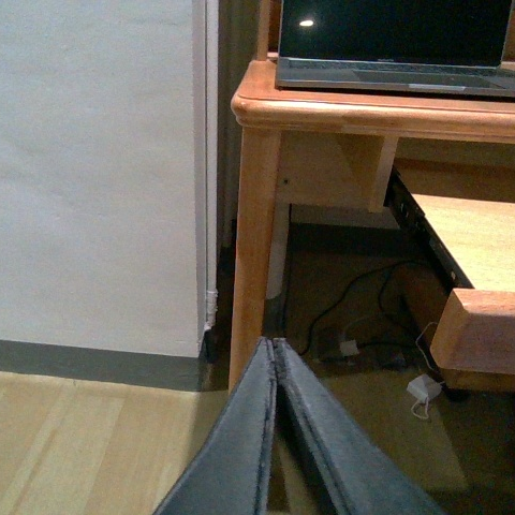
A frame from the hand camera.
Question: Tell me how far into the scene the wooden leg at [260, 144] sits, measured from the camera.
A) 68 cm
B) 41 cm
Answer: B) 41 cm

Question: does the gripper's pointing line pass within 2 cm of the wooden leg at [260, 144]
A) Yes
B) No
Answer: B) No

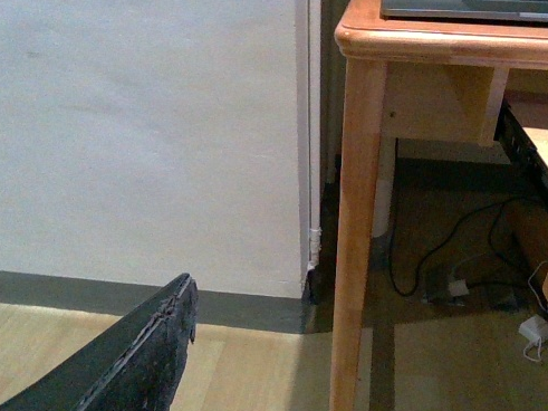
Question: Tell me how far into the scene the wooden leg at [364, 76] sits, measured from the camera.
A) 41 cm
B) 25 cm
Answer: A) 41 cm

